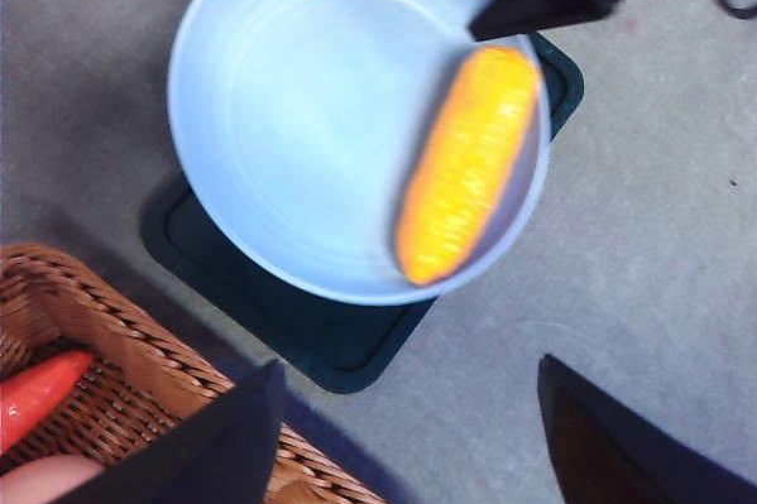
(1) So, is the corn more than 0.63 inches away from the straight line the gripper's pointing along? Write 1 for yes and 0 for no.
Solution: 1
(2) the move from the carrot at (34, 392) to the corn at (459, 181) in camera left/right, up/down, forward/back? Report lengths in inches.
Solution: right: 8.2 inches, up: 4.2 inches and forward: 1.5 inches
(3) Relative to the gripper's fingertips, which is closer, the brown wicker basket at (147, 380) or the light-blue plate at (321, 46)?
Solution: the brown wicker basket
